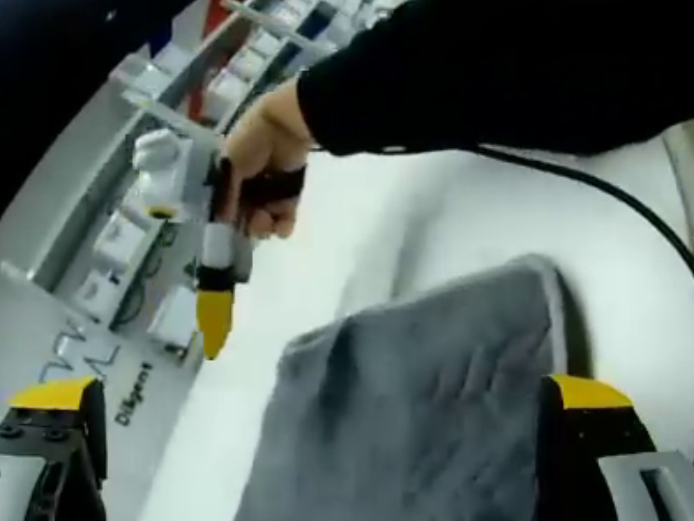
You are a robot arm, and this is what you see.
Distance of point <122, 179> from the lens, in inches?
101.0
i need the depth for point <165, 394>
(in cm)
236.2
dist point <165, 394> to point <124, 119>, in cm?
236.1
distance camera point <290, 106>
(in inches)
11.3
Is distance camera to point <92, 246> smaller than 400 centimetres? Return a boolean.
true
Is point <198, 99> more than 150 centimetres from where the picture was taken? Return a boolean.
true
